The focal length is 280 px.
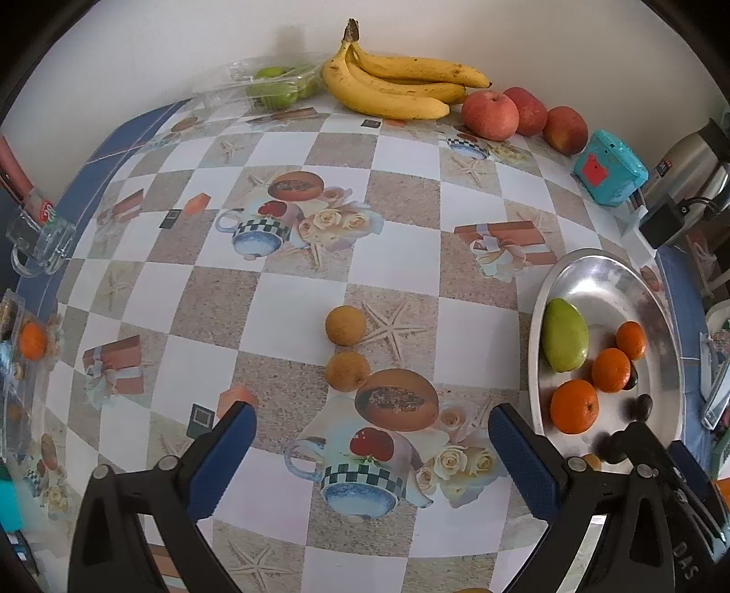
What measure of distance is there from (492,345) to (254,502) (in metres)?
0.194

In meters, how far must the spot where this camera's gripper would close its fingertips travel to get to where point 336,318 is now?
0.054

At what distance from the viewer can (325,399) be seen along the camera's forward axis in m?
0.169

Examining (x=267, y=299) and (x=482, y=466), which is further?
(x=267, y=299)

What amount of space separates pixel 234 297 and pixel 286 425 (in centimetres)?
10.0

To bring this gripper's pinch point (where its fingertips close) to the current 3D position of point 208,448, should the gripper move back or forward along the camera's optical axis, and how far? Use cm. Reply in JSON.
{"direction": "back", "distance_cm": 6.0}

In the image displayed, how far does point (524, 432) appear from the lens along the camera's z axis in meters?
0.082

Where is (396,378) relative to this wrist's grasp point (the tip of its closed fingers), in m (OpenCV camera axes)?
(0.017, 0.002, 0.045)

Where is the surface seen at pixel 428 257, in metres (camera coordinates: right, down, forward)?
(0.045, -0.049, 0.207)

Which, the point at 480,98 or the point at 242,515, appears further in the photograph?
the point at 480,98

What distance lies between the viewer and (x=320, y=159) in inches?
9.47

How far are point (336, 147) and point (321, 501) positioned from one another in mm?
307

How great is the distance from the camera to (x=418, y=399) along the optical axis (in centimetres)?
17.1

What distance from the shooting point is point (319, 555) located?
0.430 feet

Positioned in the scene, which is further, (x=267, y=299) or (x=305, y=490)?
(x=267, y=299)

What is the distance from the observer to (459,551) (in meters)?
0.134

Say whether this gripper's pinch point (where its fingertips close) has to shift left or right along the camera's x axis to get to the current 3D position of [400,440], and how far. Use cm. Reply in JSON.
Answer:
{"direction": "right", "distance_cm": 1.9}

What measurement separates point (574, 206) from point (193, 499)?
0.391 meters

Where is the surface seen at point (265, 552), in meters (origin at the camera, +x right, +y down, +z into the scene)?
(-0.069, 0.152, 0.129)

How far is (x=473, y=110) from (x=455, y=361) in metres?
0.291

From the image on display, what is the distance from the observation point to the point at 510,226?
0.733ft

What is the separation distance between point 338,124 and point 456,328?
0.859 feet

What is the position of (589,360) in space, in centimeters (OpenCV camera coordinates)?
(18.7, 3.3, 18.4)

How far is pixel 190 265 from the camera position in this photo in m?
0.198

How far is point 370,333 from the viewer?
0.609ft
